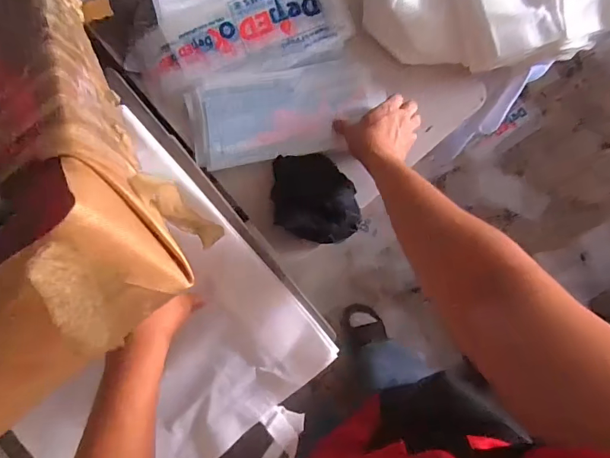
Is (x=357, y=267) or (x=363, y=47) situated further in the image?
(x=357, y=267)

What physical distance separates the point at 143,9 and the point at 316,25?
0.261 metres

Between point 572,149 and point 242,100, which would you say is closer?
point 242,100

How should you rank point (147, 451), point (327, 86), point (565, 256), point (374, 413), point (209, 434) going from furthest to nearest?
1. point (565, 256)
2. point (327, 86)
3. point (374, 413)
4. point (209, 434)
5. point (147, 451)

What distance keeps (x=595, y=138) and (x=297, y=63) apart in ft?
3.724

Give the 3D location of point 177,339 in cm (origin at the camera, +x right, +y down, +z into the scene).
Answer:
(-14.9, 12.9, 48.6)

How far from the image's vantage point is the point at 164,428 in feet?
1.595

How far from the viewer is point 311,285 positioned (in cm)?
135.3

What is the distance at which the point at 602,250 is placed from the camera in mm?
1215

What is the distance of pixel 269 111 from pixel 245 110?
37mm

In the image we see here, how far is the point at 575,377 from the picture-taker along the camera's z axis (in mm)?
236

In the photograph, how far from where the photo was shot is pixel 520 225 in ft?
4.510

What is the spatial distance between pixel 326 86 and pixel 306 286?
2.747 ft

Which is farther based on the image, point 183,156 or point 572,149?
point 572,149

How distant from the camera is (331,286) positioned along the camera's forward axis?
134.4cm

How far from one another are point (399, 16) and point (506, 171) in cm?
92.4

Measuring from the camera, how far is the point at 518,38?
0.558 metres

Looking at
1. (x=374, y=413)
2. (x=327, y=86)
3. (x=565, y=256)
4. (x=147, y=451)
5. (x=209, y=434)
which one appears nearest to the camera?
(x=147, y=451)

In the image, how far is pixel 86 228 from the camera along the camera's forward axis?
9.8 centimetres

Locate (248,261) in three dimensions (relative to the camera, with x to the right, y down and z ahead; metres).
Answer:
(-0.070, 0.040, 0.516)

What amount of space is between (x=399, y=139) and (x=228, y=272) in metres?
0.278

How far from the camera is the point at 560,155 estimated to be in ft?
4.486

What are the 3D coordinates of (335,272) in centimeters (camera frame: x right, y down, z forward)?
(9.9, 14.1, 134.1)
